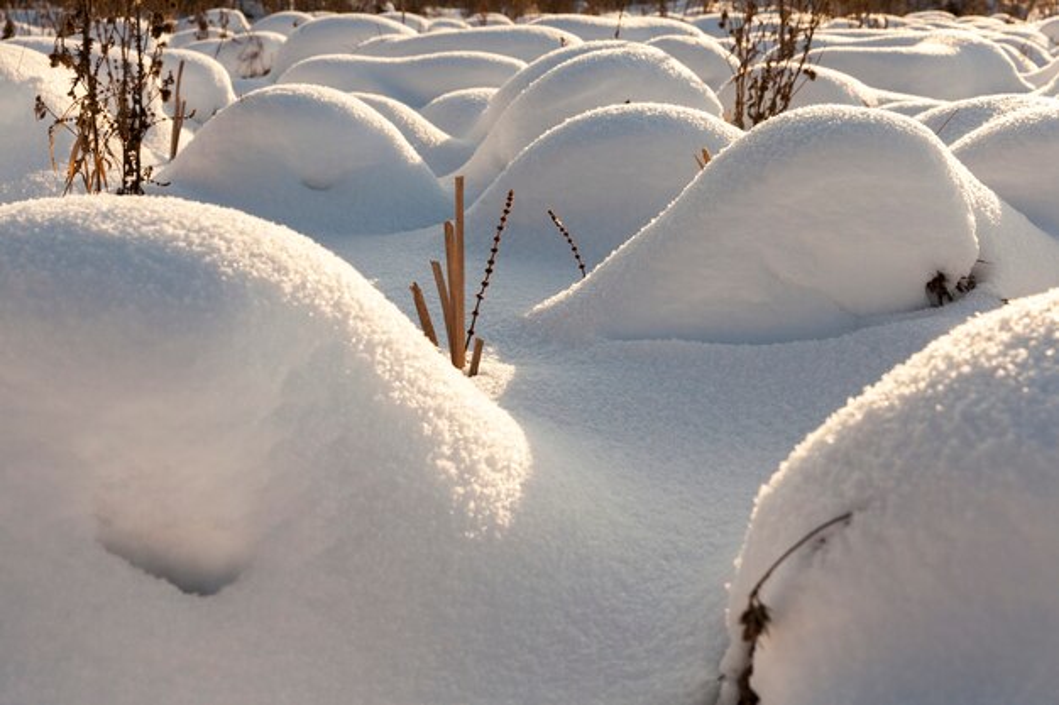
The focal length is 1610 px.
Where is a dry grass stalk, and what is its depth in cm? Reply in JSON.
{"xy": [459, 278], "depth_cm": 202.0}
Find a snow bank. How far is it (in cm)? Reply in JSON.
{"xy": [789, 239], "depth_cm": 197.3}
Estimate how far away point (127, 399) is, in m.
1.40
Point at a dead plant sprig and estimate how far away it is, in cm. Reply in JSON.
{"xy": [489, 266], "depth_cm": 204.1}
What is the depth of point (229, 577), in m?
1.43
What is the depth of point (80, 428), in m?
1.40
